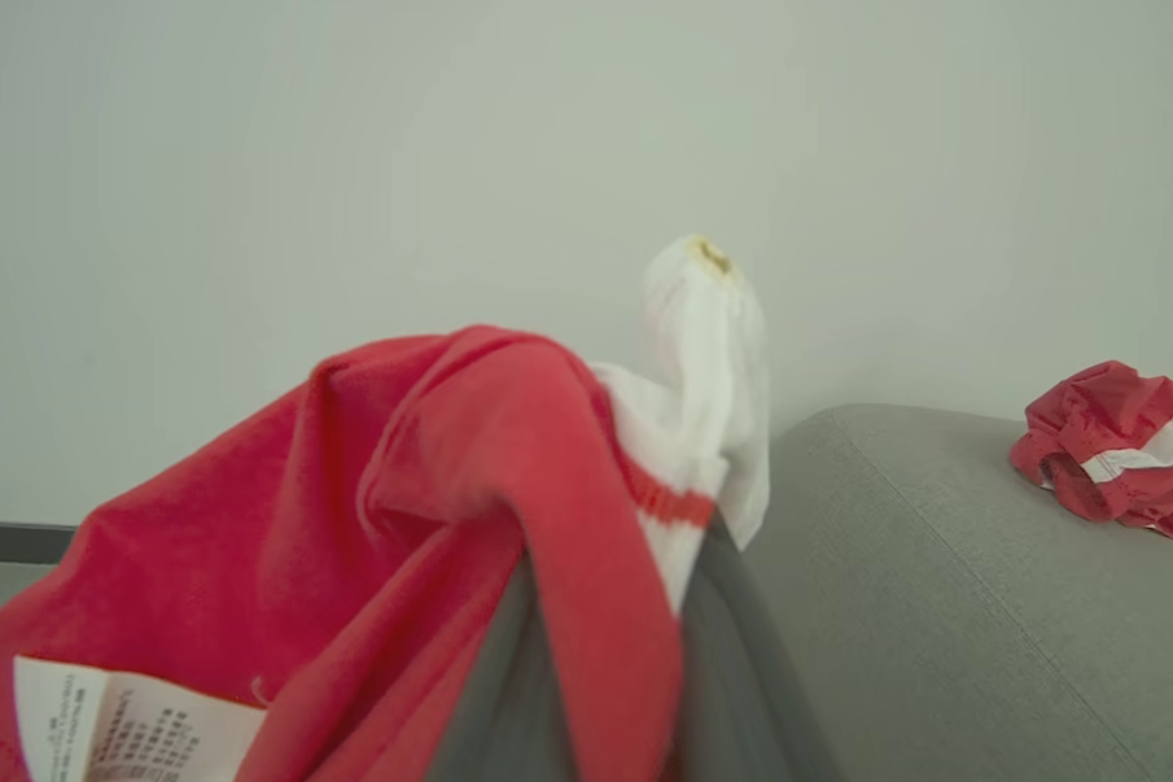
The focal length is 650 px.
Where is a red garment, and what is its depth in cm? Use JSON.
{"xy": [1120, 446], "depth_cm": 50.8}
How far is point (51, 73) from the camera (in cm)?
40.3
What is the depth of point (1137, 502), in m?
0.51
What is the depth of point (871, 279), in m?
0.67
